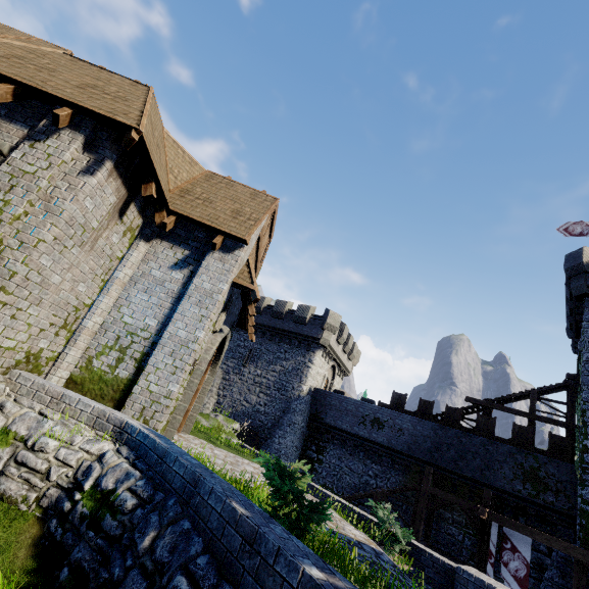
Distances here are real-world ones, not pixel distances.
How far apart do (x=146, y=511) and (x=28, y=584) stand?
185 cm

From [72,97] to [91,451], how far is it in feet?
24.2

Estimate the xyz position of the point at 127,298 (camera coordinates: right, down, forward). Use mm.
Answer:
(-4690, 107, 9031)

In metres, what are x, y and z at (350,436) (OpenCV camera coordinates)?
(4.37, 11.14, 26.12)

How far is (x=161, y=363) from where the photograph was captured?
27.7 feet

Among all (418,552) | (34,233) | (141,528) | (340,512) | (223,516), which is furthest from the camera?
(340,512)

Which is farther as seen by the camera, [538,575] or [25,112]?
[538,575]

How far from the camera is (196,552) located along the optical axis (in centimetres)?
374

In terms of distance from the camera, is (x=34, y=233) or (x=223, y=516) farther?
(x=34, y=233)

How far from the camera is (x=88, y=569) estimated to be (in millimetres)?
4331

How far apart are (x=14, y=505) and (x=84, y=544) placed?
174 centimetres

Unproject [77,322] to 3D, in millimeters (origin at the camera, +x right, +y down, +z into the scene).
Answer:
(-5597, 702, 8293)

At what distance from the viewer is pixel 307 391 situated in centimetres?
2844

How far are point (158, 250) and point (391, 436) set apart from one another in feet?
72.4

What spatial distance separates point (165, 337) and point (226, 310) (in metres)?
2.19

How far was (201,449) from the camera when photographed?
1065 cm

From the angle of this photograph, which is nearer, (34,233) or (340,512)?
(34,233)

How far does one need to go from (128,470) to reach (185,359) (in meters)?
3.39

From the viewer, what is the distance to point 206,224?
9486 mm

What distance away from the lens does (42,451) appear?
222 inches

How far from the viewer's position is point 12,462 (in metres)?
5.54

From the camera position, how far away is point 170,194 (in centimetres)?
1019

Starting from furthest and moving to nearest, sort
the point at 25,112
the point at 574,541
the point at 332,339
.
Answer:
the point at 332,339
the point at 574,541
the point at 25,112
